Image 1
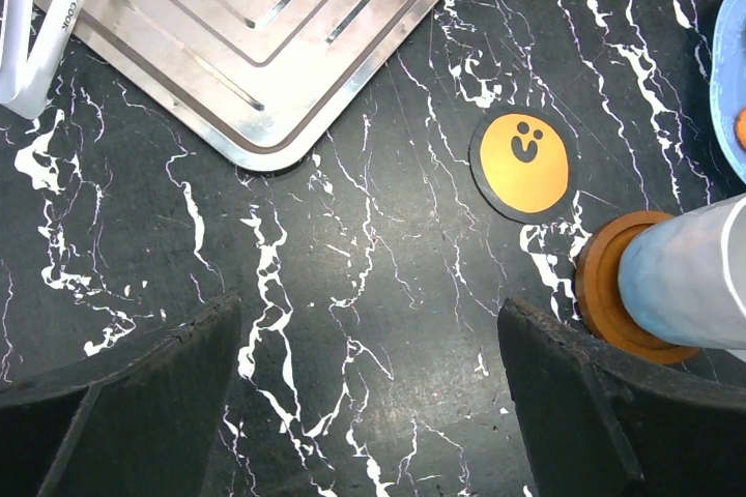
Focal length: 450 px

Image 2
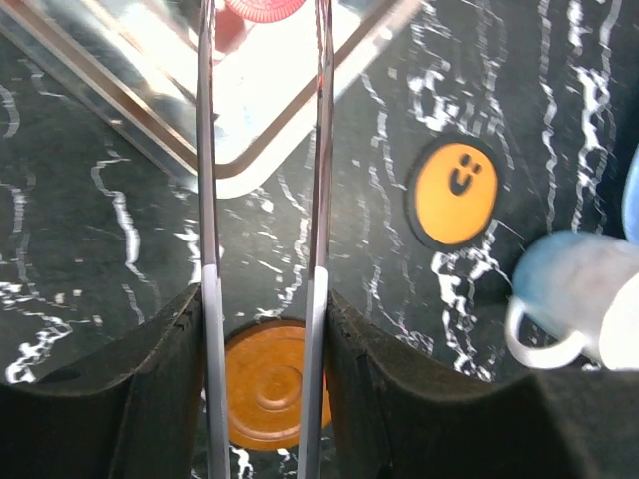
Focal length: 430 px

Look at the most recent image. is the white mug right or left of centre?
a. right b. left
a. right
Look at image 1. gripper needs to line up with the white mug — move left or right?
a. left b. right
b. right
